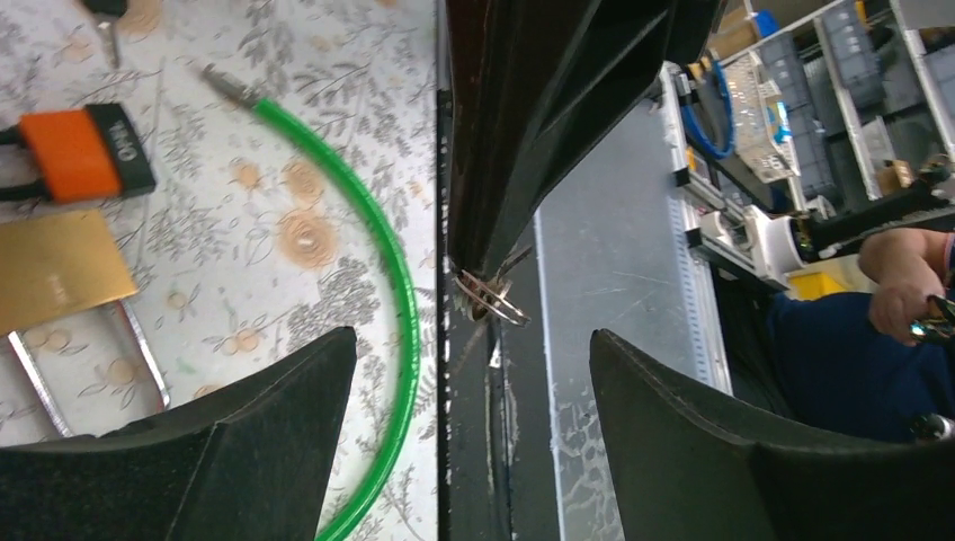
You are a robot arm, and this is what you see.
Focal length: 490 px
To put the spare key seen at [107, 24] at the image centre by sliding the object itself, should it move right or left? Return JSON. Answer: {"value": "right"}
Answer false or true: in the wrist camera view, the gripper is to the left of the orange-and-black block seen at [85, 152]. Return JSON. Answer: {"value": "false"}
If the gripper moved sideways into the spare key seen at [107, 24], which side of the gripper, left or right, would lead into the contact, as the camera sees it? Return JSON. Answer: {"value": "left"}
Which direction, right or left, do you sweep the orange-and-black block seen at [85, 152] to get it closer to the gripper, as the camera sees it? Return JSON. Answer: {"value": "right"}
